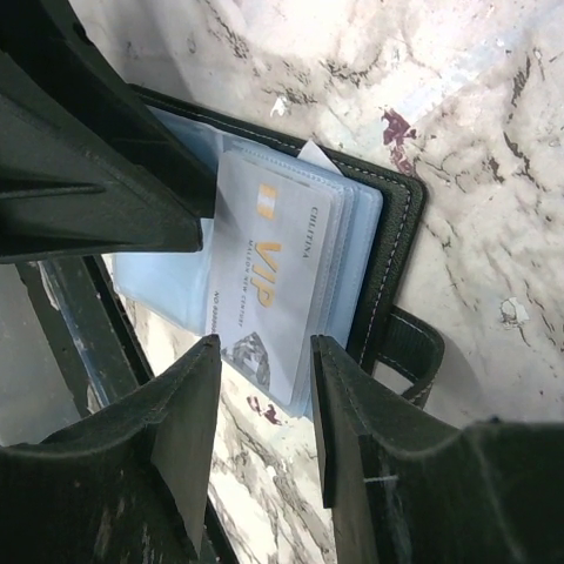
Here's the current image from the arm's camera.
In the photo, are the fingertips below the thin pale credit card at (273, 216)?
yes

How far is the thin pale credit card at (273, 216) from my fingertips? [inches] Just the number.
1.7

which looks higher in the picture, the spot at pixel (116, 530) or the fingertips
the fingertips

